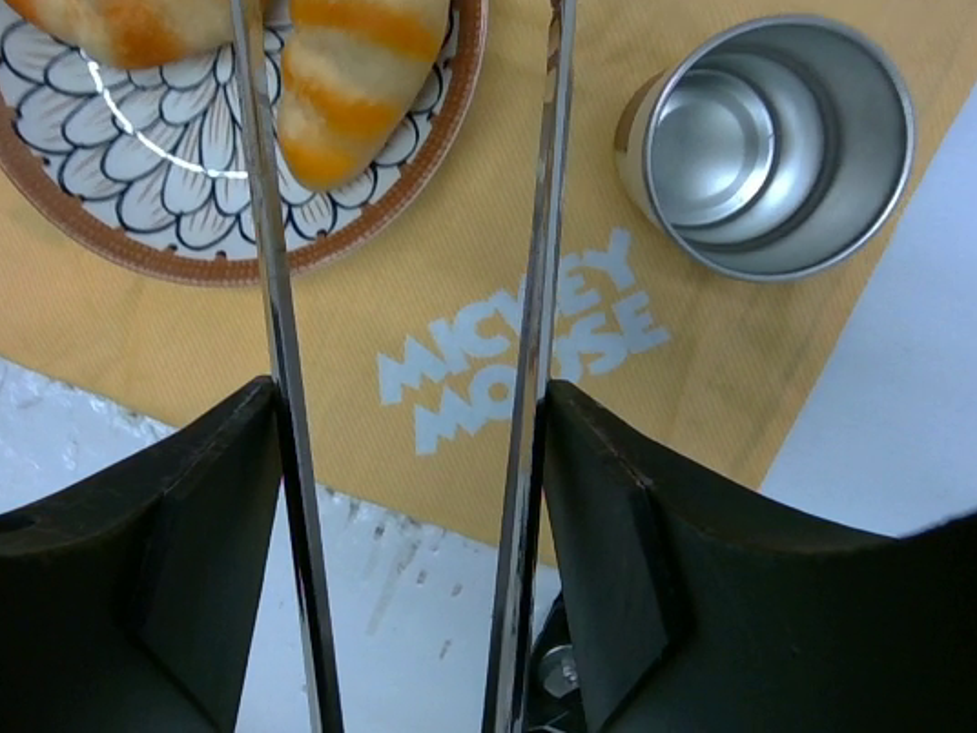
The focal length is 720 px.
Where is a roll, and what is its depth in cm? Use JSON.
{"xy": [369, 20], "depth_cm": 23.2}
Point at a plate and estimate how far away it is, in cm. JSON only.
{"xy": [181, 134], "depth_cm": 29.7}
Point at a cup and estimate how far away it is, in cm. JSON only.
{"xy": [762, 139], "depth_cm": 28.4}
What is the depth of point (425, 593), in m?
0.34
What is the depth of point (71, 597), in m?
0.06
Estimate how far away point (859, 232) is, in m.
0.22
